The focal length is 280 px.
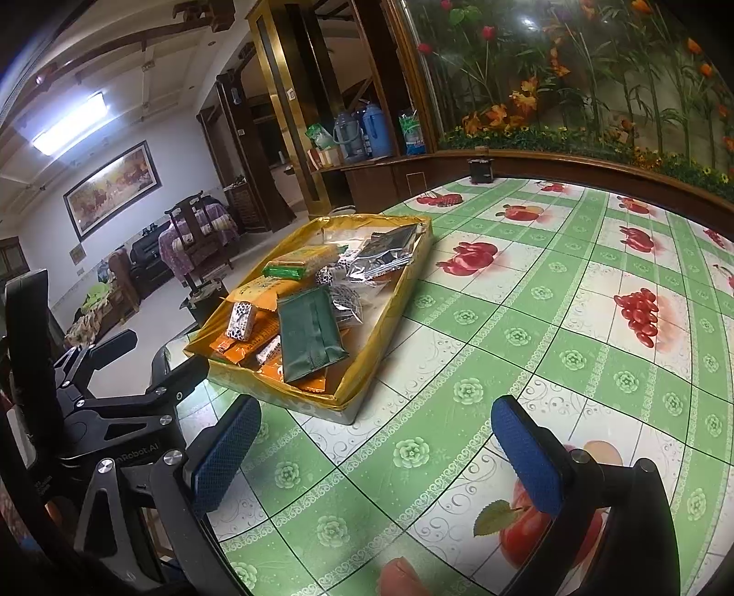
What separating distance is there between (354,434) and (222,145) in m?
5.294

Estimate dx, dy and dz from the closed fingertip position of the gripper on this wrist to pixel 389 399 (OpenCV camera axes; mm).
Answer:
(10, 23, 67)

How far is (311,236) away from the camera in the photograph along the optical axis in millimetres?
417

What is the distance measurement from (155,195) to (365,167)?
427.6cm

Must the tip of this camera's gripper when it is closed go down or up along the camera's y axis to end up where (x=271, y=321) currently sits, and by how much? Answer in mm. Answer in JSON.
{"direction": "up", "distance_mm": 32}

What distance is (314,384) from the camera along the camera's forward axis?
0.187 metres

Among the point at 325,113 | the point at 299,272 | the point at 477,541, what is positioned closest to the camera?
the point at 477,541

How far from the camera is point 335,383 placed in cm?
19.2

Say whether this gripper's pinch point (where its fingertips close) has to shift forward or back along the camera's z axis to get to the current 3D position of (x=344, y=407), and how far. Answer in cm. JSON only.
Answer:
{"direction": "forward", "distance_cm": 4.5}

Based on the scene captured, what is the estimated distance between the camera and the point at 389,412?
0.187 m

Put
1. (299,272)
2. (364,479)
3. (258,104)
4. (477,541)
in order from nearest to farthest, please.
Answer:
(477,541), (364,479), (299,272), (258,104)

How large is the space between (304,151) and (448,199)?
76.74 inches

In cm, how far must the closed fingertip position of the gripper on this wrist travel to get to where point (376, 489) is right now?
6.8

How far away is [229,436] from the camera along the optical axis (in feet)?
0.269

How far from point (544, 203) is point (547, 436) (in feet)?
1.665

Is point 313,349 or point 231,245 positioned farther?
point 231,245

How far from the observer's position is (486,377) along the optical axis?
18.9cm

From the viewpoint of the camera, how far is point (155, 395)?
0.379 feet

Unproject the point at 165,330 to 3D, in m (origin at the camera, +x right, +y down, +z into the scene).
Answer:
(-2.031, 0.138, 2.196)

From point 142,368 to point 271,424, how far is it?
249.7cm

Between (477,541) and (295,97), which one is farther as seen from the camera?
(295,97)

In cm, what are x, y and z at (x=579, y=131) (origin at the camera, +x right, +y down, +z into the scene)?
(90.4, -81.5, 79.1)

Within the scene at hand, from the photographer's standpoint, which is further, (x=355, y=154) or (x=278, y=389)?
(x=355, y=154)

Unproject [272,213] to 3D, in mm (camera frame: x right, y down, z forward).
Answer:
(-1425, -1426, 3581)

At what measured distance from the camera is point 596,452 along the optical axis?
0.116 meters

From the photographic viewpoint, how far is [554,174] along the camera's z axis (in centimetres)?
94.6

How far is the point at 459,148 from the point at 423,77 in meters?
0.468
